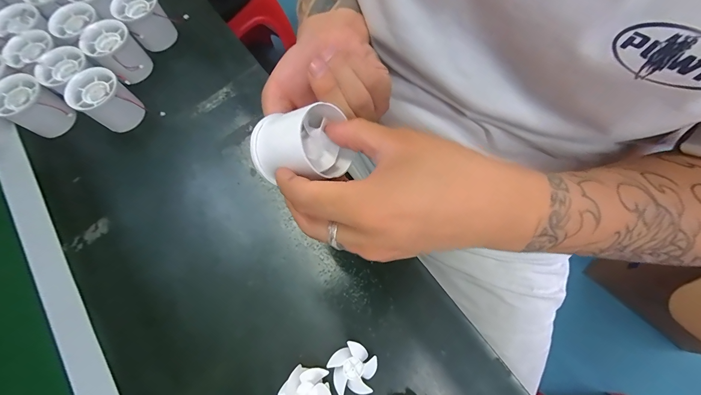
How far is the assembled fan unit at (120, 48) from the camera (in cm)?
38.6
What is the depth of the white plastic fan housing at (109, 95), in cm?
35.7
